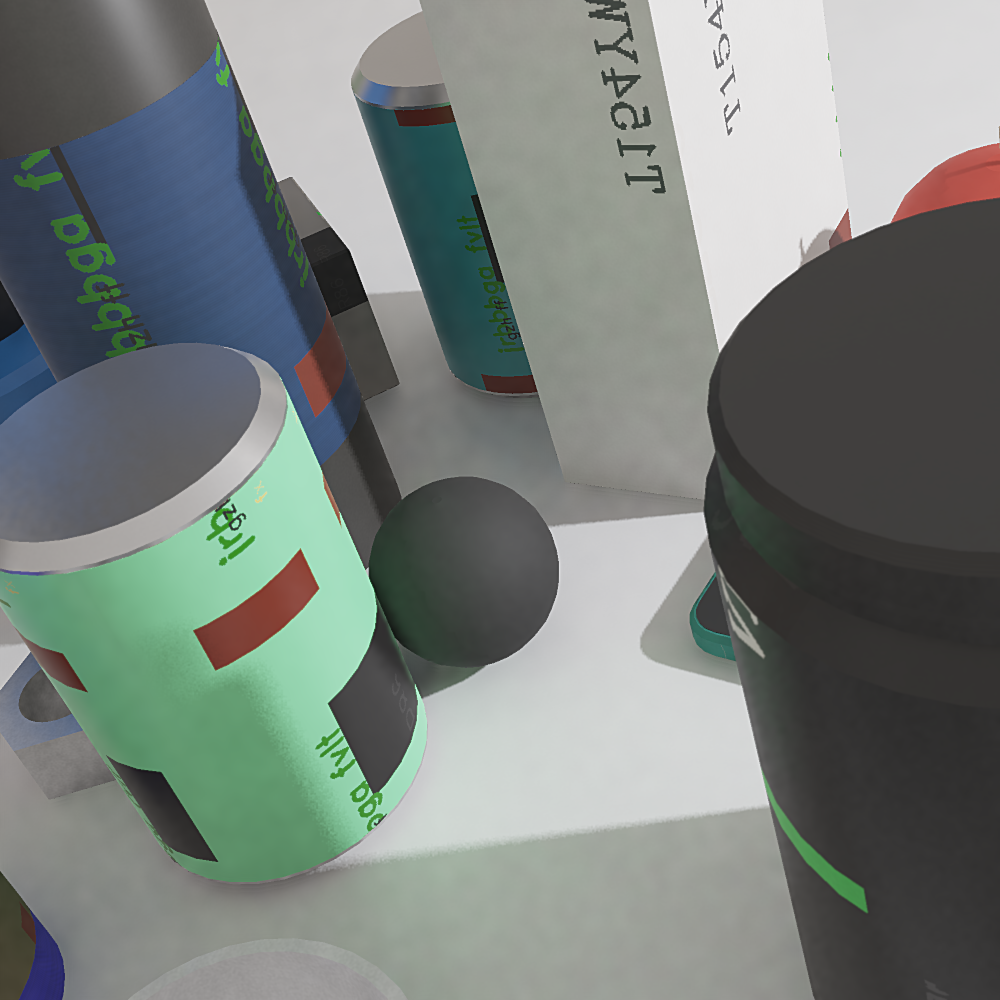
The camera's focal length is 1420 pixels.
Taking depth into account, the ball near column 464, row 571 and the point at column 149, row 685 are 84 millimetres apart.
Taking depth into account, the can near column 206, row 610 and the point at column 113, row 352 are 101 millimetres apart.
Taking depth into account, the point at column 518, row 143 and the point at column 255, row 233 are 70 millimetres apart.
